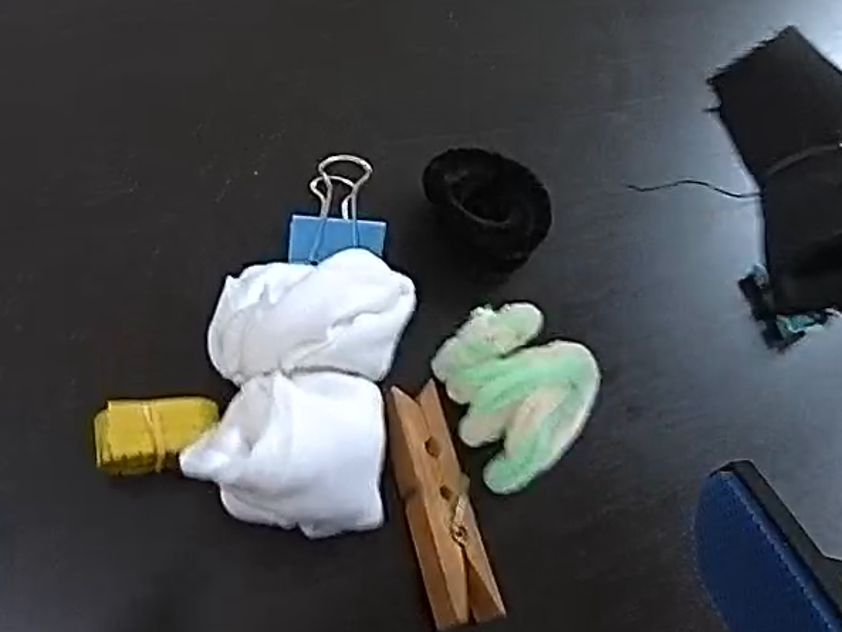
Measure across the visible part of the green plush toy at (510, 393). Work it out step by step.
True span ≈ 4.0 cm
Edges: (450, 339), (569, 447)
Span in the image = √((569 − 450)² + (447 − 339)²) = 161 px
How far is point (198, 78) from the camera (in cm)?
26.6
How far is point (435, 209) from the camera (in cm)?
23.4
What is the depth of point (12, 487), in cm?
19.5
